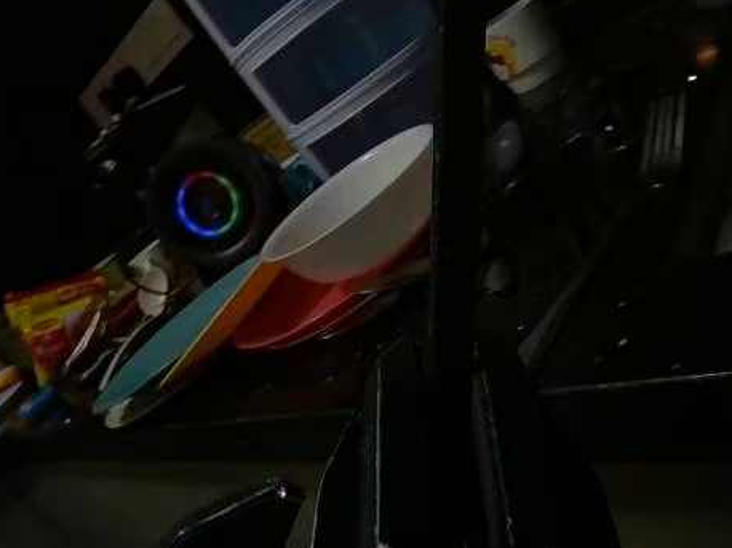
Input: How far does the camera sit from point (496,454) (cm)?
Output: roughly 7.2 centimetres
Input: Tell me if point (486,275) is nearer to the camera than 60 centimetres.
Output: yes
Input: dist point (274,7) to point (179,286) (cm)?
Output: roughly 47.8 centimetres
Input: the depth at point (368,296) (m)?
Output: roughly 0.453 metres
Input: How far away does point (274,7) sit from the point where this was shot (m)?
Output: roughly 0.681 metres
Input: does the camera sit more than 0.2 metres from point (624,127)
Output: yes
